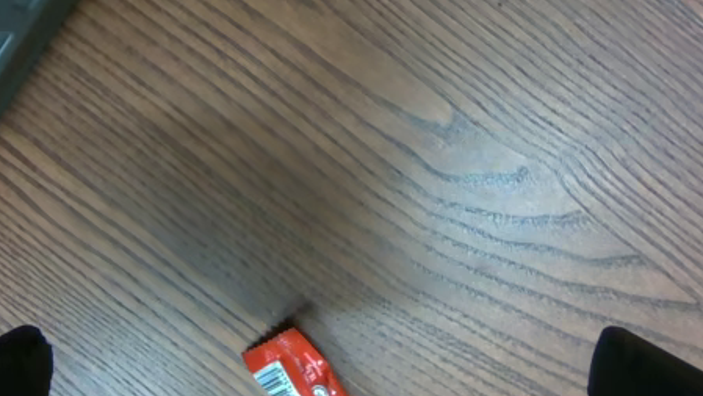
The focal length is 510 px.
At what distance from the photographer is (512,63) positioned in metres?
0.218

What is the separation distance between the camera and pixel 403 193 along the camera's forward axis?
0.223 m

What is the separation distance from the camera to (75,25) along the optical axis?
208mm

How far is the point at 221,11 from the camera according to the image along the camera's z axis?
210mm

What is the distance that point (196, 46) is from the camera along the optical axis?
0.693 ft

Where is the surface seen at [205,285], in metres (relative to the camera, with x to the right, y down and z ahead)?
(-0.065, 0.039, 0.225)

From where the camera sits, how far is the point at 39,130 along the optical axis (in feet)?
0.698

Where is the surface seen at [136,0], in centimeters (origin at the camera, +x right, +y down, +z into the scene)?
(-9.2, -8.5, 20.8)

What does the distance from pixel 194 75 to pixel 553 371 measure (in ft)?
0.672

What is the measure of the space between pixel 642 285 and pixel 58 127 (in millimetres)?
266

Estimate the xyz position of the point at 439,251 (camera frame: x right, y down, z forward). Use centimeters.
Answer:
(3.8, 2.3, 22.7)

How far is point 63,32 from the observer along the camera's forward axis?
20.8cm

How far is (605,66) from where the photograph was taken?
21.9cm

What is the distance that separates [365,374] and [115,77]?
0.564 feet

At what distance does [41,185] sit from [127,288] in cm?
6.0

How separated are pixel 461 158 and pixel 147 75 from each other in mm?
140

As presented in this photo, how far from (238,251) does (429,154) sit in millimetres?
93

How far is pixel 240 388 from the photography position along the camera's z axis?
23.1 cm
